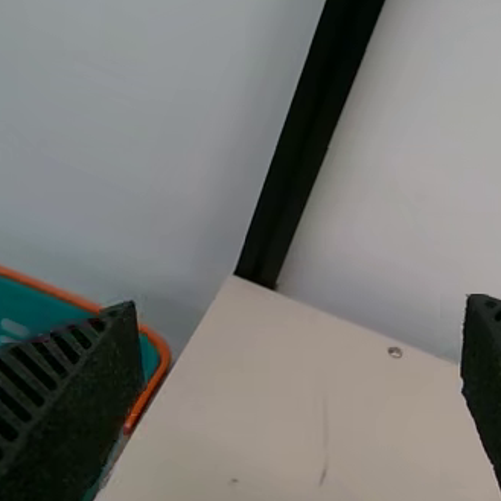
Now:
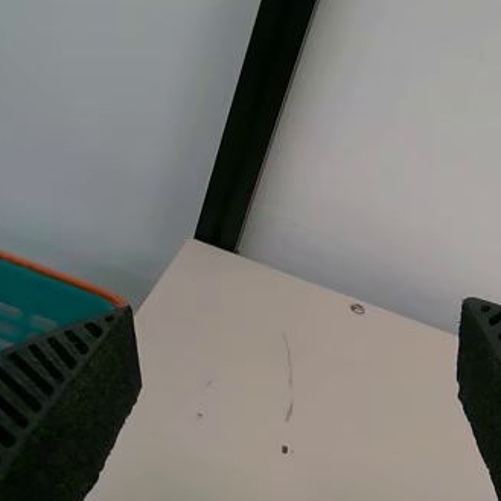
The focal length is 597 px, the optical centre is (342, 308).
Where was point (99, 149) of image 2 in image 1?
[144, 180]
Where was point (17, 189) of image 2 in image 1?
[64, 214]
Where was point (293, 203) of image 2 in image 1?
[335, 239]
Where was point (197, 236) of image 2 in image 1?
[237, 272]
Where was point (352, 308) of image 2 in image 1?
[390, 351]
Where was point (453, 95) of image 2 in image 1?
out of view
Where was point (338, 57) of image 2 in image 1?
[388, 97]
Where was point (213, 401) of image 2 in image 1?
[248, 459]
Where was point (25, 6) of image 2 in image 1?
[76, 40]
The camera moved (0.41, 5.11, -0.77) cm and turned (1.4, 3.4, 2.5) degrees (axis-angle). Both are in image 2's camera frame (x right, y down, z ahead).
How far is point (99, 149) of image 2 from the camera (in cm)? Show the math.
Same point in image 1: (144, 180)
Lens distortion: small
Without the rotation = (144, 180) rotated by (-1.4, -3.4, -2.5) degrees = (100, 202)
Shift in y = 202 - 149 = 53 px
Pixels from centre = 202 - 308 = -106 px
Depth = (focal length * move down - pixels from centre * move ahead) / shift = (597 * 5.11 - (-106) * (-0.77)) / 53 = (3050.67 - 81.62) / 53 = 2969.05 / 53 = 56.0 cm
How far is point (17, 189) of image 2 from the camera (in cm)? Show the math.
Same point in image 1: (64, 214)
Lens distortion: small
Without the rotation = (64, 214) rotated by (-1.4, -3.4, -2.5) degrees = (17, 240)
Shift in y = 240 - 189 = 51 px
Pixels from centre = 240 - 308 = -68 px
Depth = (focal length * move down - pixels from centre * move ahead) / shift = (597 * 5.11 - (-68) * (-0.77)) / 51 = (3050.67 - 52.36) / 51 = 2998.31 / 51 = 58.8 cm
